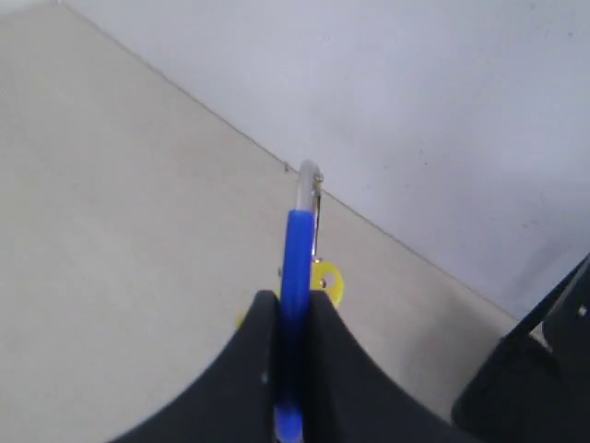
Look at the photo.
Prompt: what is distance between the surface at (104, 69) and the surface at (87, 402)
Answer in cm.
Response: ~47.2 cm

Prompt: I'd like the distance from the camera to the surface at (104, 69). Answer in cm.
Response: ~66.1 cm

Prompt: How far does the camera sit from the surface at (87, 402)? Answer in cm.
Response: ~36.3 cm

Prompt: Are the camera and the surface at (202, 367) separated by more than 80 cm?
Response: no

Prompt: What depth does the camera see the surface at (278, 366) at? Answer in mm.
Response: ~80 mm

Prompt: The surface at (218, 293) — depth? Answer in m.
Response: ~0.443 m

